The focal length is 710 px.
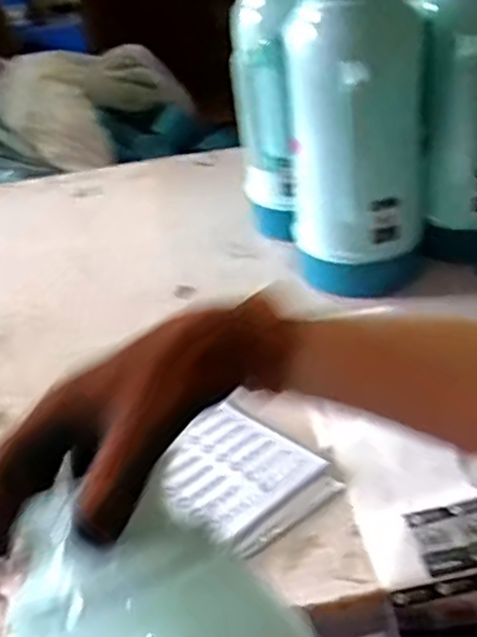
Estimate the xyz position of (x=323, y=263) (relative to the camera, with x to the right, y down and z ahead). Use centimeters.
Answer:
(10.9, -7.1, 90.6)

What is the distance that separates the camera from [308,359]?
1.166 feet

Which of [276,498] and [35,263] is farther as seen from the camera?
[35,263]

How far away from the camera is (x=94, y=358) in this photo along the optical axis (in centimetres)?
86.5

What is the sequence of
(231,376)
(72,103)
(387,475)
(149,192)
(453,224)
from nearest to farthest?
(231,376)
(387,475)
(453,224)
(149,192)
(72,103)

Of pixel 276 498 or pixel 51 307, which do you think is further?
pixel 51 307

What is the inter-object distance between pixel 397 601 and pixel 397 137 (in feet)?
1.652

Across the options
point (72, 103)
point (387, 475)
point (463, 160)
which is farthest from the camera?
point (72, 103)

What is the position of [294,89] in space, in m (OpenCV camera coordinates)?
(0.066, -0.268, 0.823)

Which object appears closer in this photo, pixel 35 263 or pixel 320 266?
pixel 320 266

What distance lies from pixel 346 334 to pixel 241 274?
0.673 m

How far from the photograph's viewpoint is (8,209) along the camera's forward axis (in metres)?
1.190

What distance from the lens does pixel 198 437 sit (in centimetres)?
66.5

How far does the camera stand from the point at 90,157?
1.522 m

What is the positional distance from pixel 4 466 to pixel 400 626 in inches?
13.81

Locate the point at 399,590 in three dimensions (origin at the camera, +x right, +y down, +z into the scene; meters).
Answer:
(0.119, 0.200, 0.526)

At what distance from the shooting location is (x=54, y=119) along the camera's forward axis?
1.501 metres

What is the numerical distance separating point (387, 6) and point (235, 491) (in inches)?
22.01

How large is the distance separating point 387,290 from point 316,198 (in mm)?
149

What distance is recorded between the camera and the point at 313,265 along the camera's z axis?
91.9cm

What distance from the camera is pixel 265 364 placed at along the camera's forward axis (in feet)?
1.144

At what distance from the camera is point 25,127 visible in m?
1.522

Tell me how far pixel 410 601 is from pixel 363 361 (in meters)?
0.258
